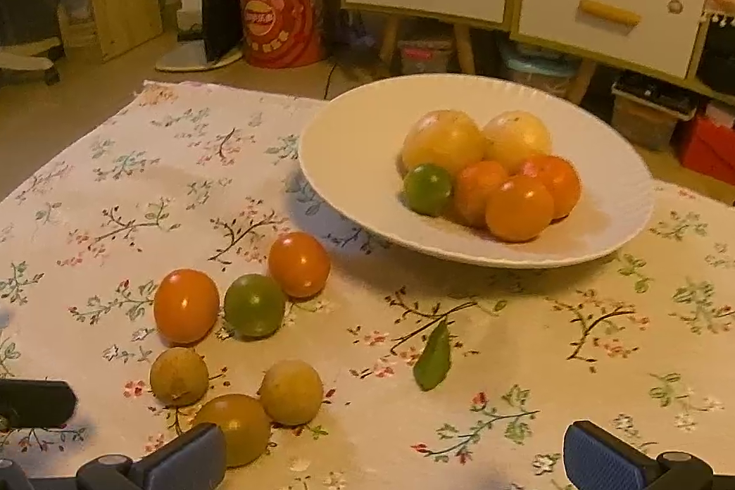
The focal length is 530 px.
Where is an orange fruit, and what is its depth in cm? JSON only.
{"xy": [522, 206], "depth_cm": 25.2}
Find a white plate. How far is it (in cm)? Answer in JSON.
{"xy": [350, 146], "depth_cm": 31.2}
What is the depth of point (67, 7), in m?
1.31
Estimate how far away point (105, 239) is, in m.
0.29
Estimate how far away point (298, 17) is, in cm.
117.5
